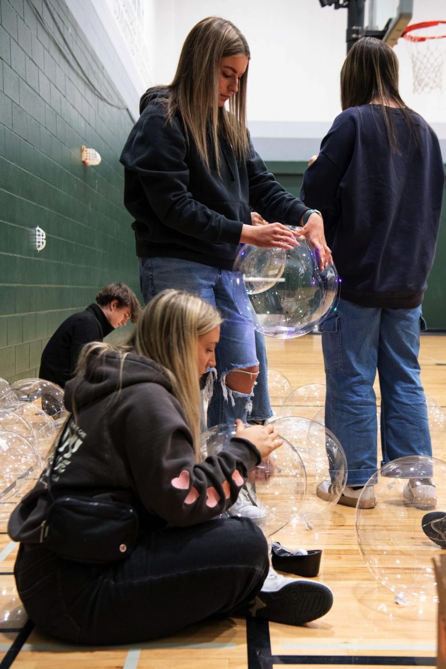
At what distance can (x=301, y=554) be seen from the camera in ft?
6.22

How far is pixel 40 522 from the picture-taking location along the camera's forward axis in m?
1.47

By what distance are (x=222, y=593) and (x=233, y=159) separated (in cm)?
155

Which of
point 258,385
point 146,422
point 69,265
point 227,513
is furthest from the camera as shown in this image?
point 69,265

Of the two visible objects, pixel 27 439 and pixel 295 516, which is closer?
pixel 295 516

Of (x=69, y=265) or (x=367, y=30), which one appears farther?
(x=367, y=30)

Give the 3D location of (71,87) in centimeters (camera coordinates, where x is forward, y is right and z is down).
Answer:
(559, -121, -198)

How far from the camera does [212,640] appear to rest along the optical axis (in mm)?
1554

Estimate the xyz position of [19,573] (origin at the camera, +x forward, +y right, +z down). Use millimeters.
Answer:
(1535, -447, 524)

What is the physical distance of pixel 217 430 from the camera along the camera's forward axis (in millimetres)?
1918

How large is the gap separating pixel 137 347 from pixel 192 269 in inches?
30.1

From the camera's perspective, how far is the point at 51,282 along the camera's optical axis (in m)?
5.18

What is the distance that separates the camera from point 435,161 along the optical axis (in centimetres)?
261

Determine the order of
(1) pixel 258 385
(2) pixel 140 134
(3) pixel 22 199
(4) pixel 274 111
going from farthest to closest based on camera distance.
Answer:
(4) pixel 274 111, (3) pixel 22 199, (1) pixel 258 385, (2) pixel 140 134

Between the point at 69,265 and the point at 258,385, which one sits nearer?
the point at 258,385

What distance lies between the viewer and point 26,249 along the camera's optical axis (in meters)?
4.51

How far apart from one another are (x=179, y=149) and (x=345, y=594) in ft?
4.76

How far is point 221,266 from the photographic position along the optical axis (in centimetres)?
245

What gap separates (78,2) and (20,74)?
1.90m

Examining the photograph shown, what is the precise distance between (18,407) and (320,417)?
1.34 metres

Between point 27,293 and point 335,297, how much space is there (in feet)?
8.87

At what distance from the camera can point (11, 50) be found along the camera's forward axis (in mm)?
4047

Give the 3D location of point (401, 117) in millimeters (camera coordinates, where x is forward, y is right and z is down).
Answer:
(2564, 653, -794)
